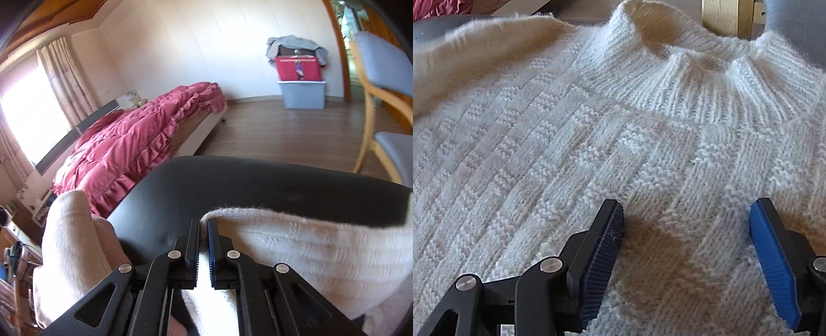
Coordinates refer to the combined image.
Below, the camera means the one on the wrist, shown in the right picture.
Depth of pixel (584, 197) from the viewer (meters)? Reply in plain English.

Pixel (584, 197) is at a depth of 0.147 meters.

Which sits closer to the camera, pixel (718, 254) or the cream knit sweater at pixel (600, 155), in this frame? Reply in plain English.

Between pixel (718, 254) and the cream knit sweater at pixel (600, 155), the one that comes first in depth is pixel (718, 254).

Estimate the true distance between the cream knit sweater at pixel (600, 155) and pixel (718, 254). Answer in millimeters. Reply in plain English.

The cream knit sweater at pixel (600, 155) and pixel (718, 254) are 78 millimeters apart.

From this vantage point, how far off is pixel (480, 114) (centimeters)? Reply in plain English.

The camera sees pixel (480, 114) at a depth of 20.5 centimeters.

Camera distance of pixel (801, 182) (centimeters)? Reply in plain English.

The distance from the camera to pixel (801, 182) is 12.3 centimeters.

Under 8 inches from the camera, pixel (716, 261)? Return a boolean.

true

